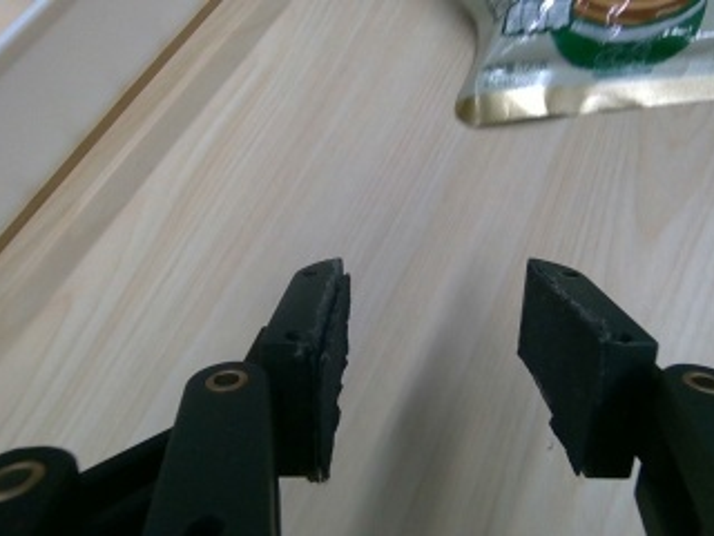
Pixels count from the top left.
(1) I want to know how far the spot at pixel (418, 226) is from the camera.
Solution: about 16.1 cm
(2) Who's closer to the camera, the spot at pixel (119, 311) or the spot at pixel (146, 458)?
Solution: the spot at pixel (146, 458)
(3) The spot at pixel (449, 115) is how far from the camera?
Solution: about 17.6 cm
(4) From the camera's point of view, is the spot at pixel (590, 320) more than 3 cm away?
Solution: yep
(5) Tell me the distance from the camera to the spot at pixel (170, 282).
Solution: about 16.6 cm
